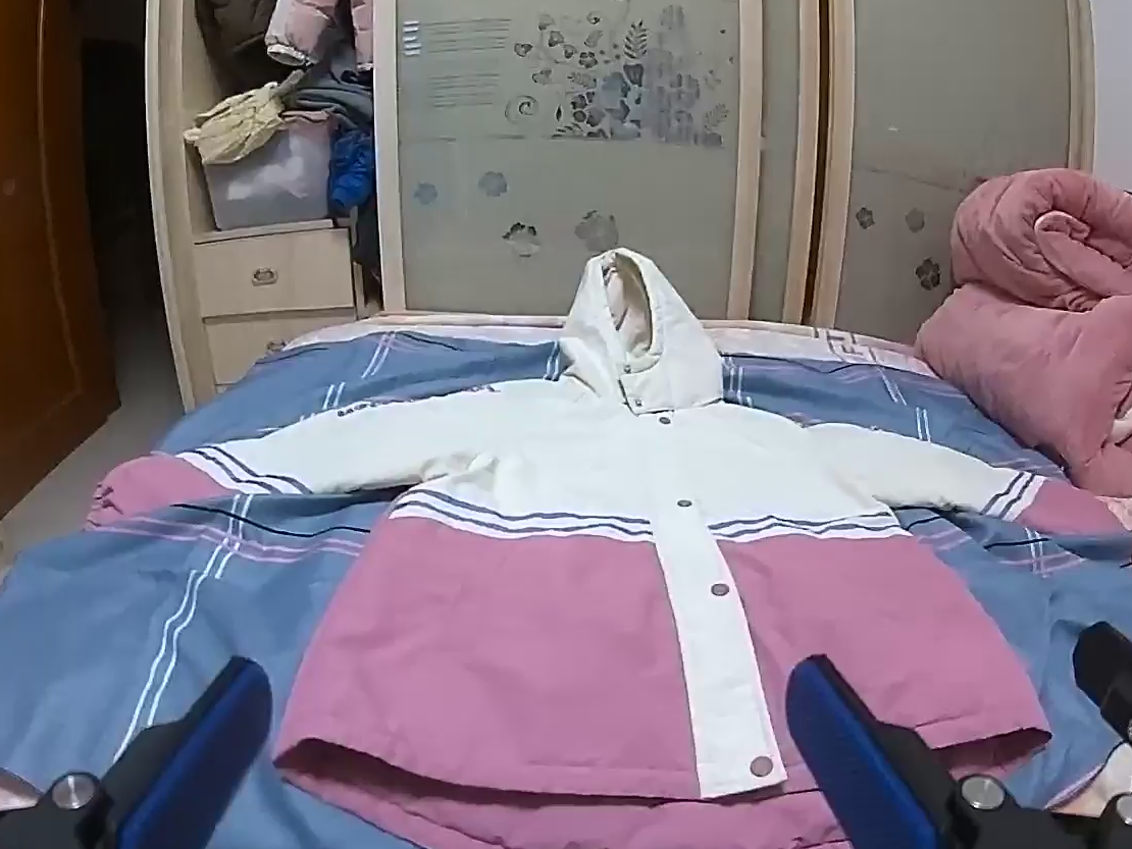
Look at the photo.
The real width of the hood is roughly 9.7 inches.
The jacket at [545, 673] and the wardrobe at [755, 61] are 51.1 inches apart.
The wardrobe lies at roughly 41.3 inches from the camera.
